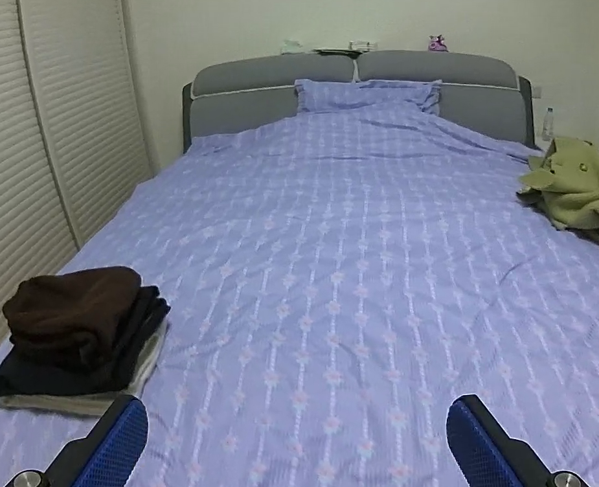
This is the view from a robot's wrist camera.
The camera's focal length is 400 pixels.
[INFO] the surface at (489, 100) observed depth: 179.3 centimeters
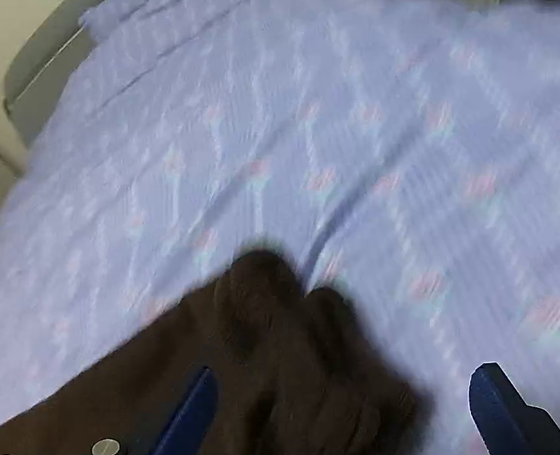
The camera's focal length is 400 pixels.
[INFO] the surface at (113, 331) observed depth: 31.4 centimeters
